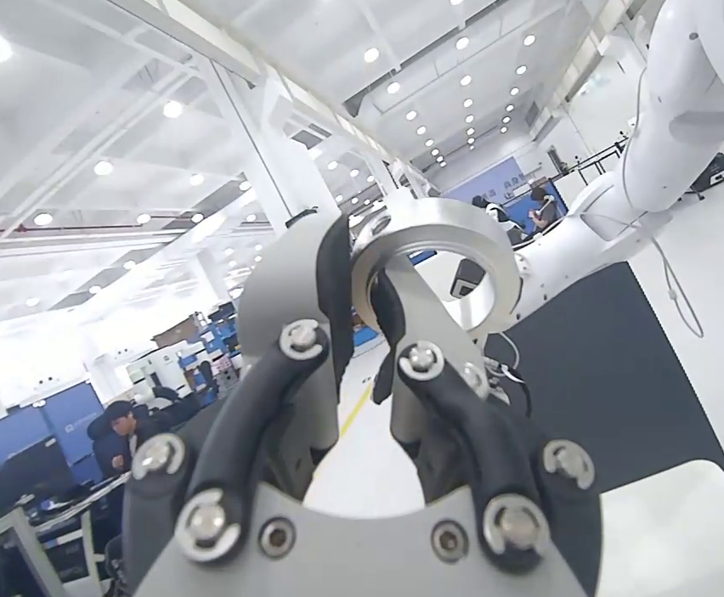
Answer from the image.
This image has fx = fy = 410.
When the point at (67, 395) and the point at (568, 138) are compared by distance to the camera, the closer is the point at (67, 395).
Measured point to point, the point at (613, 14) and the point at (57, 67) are 9.09 meters apart.
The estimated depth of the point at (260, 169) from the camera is 6.04 meters.
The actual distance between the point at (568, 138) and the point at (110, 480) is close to 8.20 meters.
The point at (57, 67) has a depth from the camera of 4.58 meters.
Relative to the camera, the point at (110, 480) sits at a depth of 2.82 meters.
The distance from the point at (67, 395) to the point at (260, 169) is 4.40 meters.
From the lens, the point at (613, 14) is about 6.77 meters away.
